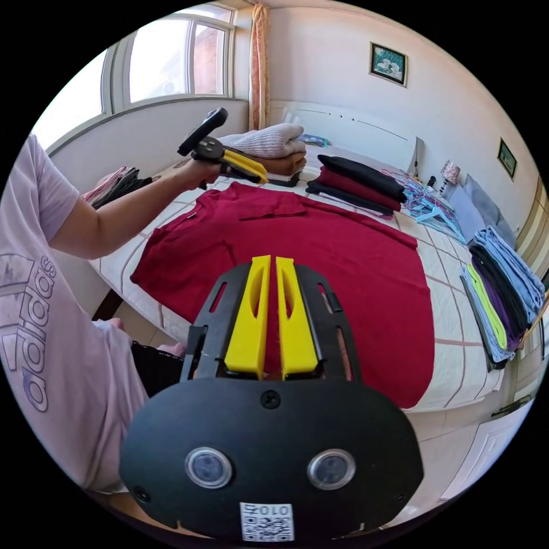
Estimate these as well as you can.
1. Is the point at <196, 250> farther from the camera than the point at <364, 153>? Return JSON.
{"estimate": false}
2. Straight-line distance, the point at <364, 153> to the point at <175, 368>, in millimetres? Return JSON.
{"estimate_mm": 2398}
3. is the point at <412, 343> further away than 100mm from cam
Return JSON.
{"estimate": true}
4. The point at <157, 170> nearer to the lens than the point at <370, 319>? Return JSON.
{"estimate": false}
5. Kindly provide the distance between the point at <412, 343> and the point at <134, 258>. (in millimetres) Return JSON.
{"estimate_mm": 732}
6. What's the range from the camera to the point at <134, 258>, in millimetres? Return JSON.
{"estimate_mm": 357}
